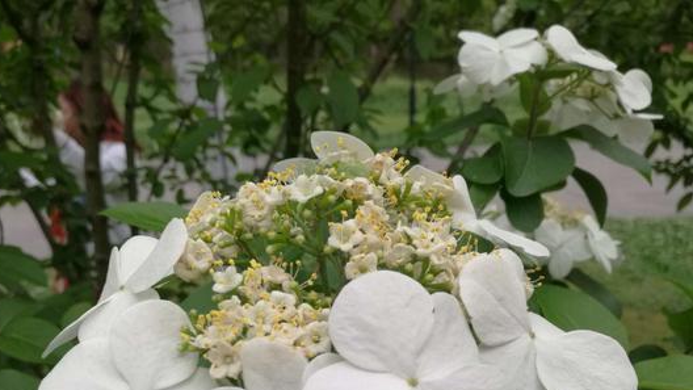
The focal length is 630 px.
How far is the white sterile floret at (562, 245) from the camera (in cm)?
34.7
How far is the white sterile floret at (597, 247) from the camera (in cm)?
48.4
